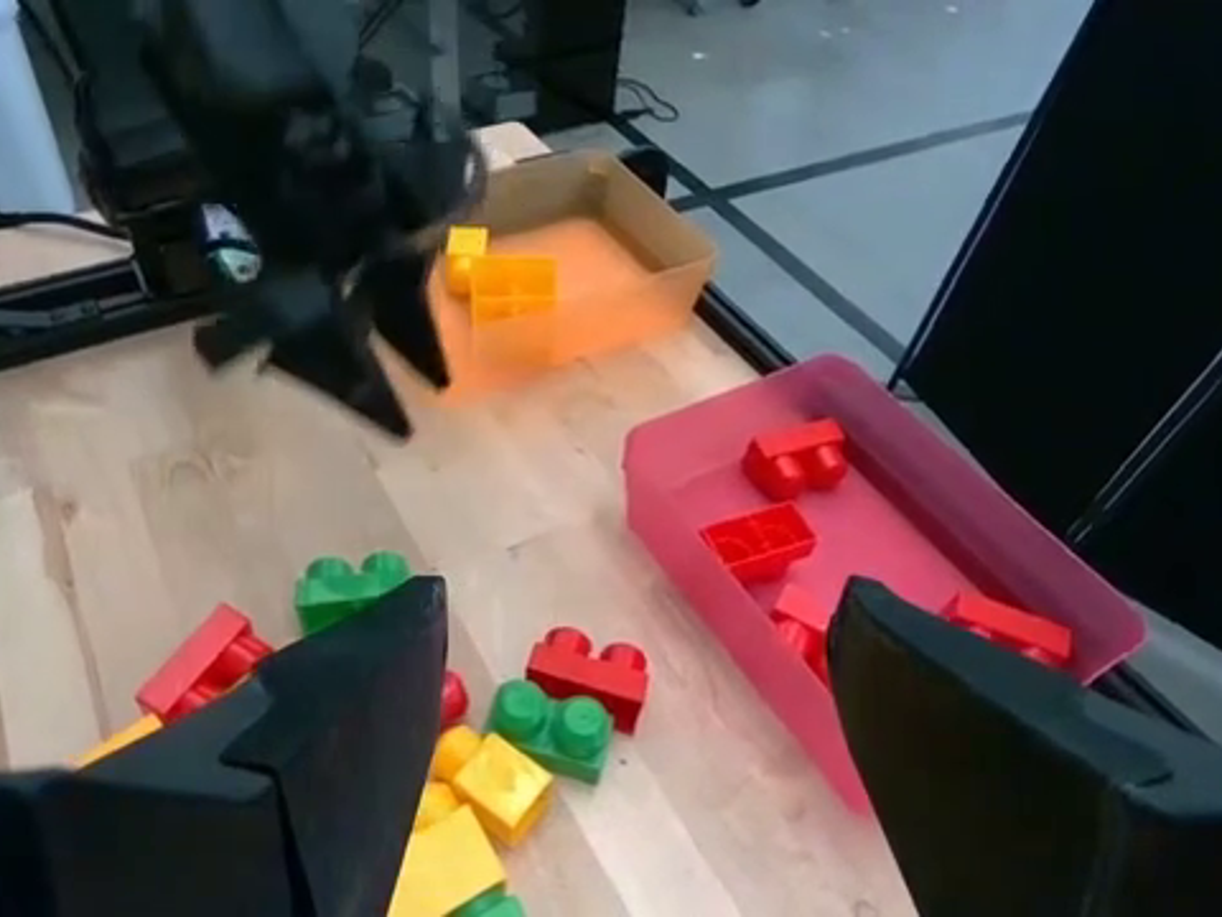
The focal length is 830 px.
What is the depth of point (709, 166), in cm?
254.6
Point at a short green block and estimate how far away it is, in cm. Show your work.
Location: (339, 589)
Opposite edges: (296, 605), (400, 556)
Apparent span = √((400 - 296)² + (605 - 556)²) = 115 px
True span ≈ 6.3 cm
Depth = focal length × true span / apparent span = 830 × 6.3 / 115 = 45.5 cm
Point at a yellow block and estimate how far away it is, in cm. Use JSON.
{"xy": [451, 869], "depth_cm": 36.3}
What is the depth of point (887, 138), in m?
2.756
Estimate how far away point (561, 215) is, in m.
0.755
